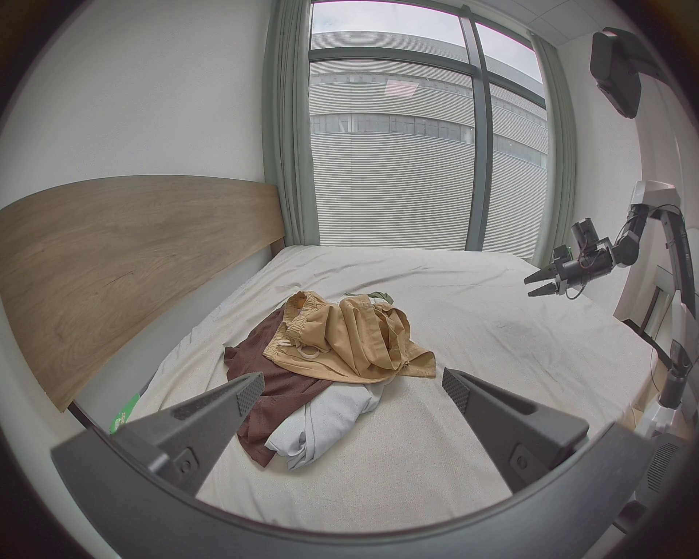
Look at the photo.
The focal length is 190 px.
Could you estimate how far the surface at (341, 199) is from the camera? Roughly is fine. Reply in plain English. It's about 140 centimetres away.
Could you estimate how far the surface at (468, 138) is from the camera? Roughly is fine. Reply in plain English. It's about 118 centimetres away.
Could you estimate how far the surface at (510, 226) is from the camera? Roughly is fine. Reply in plain English. It's about 132 centimetres away.
Could you estimate how far the surface at (252, 178) is from the camera? Roughly is fine. Reply in plain English. It's about 104 centimetres away.
Could you estimate how far the surface at (281, 175) is from the camera? Roughly is fine. Reply in plain English. It's about 120 centimetres away.
Could you estimate how far the surface at (328, 123) is from the camera? Roughly is fine. Reply in plain English. It's about 119 centimetres away.
If I'm looking through this camera, how far away is the surface at (389, 174)? Roughly is fine. Reply in plain English. Somewhere near 133 centimetres.
